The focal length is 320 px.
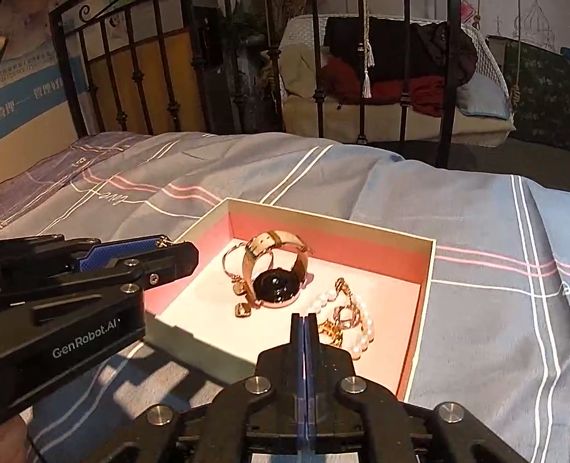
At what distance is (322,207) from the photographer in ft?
1.170

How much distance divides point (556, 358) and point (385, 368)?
139 millimetres

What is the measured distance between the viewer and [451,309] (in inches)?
8.88

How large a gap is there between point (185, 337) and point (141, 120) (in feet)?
3.170

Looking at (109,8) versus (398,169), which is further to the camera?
(109,8)

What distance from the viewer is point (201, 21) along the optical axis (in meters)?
1.099

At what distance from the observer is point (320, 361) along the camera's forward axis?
94 mm

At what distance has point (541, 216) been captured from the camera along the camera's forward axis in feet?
0.956

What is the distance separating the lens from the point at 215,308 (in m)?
0.253

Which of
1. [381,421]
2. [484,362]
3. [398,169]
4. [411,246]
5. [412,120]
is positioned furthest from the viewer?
[412,120]

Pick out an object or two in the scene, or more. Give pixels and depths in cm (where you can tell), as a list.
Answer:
- pearl bracelet (365,320)
- watch (276,287): 25.6 cm

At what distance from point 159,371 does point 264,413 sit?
0.535 ft

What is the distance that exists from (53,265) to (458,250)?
1.074 ft

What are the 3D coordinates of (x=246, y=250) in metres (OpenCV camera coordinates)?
(-0.028, 0.014, 0.233)

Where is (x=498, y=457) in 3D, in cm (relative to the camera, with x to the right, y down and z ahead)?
(4.6, 5.0, 4.3)

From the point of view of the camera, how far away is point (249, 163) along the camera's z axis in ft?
1.371

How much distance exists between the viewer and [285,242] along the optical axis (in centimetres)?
23.2

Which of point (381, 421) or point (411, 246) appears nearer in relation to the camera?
point (381, 421)
